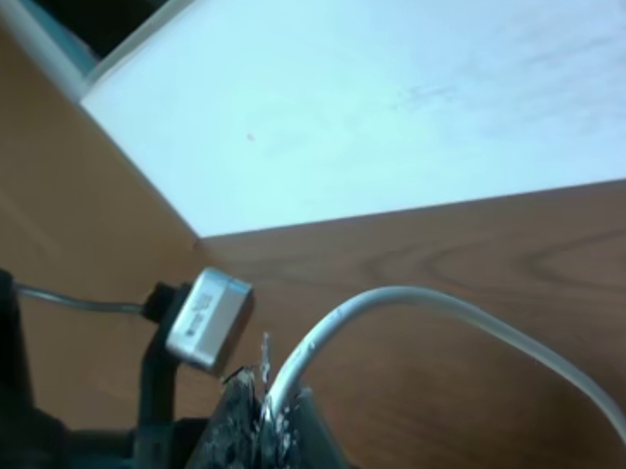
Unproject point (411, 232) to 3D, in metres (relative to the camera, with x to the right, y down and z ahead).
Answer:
(0.116, -0.002, 0.683)

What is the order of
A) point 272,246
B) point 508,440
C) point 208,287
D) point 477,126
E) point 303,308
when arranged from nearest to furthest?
1. point 208,287
2. point 508,440
3. point 477,126
4. point 303,308
5. point 272,246

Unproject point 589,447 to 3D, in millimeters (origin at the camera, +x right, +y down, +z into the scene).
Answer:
(174, 136, 375)

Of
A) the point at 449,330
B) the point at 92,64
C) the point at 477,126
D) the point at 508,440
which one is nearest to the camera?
the point at 508,440

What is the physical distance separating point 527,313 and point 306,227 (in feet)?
1.39

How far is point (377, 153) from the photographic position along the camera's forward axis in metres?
0.68

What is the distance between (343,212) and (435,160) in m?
0.19

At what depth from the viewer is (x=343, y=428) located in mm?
506

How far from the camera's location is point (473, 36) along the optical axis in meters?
0.52

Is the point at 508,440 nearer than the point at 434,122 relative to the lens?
Yes

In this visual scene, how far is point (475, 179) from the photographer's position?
0.64 metres

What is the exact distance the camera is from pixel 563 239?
0.53 meters

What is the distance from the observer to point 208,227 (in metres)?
1.06

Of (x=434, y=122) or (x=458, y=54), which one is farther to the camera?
(x=434, y=122)

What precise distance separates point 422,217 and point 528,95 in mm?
205

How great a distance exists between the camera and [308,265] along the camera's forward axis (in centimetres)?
76.6

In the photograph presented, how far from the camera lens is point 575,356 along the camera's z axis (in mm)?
432

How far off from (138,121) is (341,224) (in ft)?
1.31

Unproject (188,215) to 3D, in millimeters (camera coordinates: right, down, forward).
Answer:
(-244, -37, 1070)

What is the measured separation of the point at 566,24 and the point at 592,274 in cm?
20.3

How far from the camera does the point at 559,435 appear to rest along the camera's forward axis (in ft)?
1.28

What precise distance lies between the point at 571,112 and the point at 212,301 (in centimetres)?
41.6

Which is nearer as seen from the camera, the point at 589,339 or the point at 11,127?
the point at 589,339
